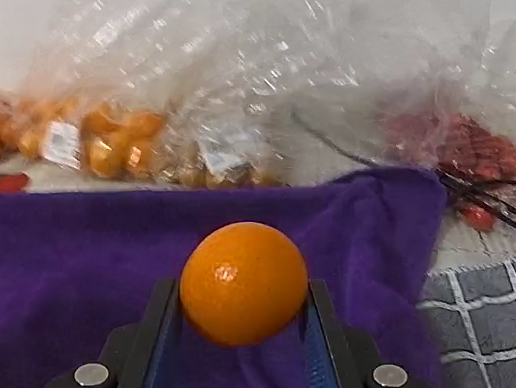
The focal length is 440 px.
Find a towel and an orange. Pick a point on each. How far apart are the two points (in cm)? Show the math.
Towel: at (10, 289), depth ≈ 28.0 cm
Orange: at (246, 279), depth ≈ 10.4 cm
Offset across the image ≈ 17.5 cm
Depth offset = 28.0 - 10.4 = 17.6 cm
Total distance = √(offset across the image² + depth offset²) = √(17.5² + 17.6²) = 24.8 cm
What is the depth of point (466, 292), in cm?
24.5
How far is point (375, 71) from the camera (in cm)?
26.4
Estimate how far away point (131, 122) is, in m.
0.38
